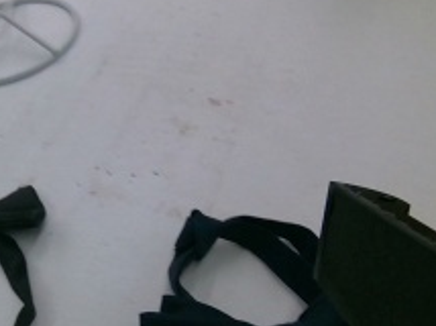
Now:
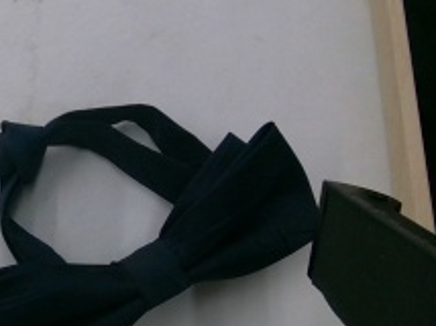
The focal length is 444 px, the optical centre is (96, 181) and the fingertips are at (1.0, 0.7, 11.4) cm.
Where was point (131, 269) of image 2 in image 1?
out of view
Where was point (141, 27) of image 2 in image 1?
[307, 177]
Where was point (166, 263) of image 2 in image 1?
out of view
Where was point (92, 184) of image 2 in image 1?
[246, 275]
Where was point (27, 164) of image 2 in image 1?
[205, 243]
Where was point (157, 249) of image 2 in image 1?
out of view
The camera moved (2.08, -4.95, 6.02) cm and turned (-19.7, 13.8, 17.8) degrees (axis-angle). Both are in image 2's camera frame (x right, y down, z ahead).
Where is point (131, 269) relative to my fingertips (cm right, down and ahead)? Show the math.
Same point in image 1: out of view, so can't triangulate
Depth ≈ 14.3 cm
Right of the camera = (x − centre x) × depth ÷ focal length = (131 − 96) × 14.3 ÷ 444 = 1.1 cm
Down from the camera = (y − centre y) × depth ÷ focal length = (269 − 181) × 14.3 ÷ 444 = 2.8 cm
Offset = (right, down, depth) − fingertips = (1.1, 2.8, 14.3) − (1.0, 0.7, 11.4) = (0.1, 2.1, 2.9) cm
Between the fingers? no
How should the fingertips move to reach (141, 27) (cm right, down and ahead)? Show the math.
Same point in image 1: (307, 177)
Lens distortion: small
Without the rotation = (307, 177) rotated by (19.7, -13.8, -17.8) degrees = (165, -24)
Shift in y = -24 − 27 = -51 px
Pixels from centre = -24 − 181 = -205 px
Depth = (focal length × move down − pixels from centre × move ahead) ÷ shift = (444 × (-4.95) − (-205) × 6.02) ÷ (-51) = (-2197.8 − (-1234.1)) ÷ (-51) = -963.7 ÷ (-51) = 18.9 cm
Right of the camera = (x − centre x) × depth ÷ focal length = (141 − 96) × 18.9 ÷ 444 = 1.9 cm
Down from the camera = (y − centre y) × depth ÷ focal length = (27 − 181) × 18.9 ÷ 444 = -6.6 cm
Offset = (right, down, depth) − fingertips = (1.9, -6.6, 18.9) − (1.0, 0.7, 11.4) = (0.9, -7.3, 7.5) cm
Between the fingers? no
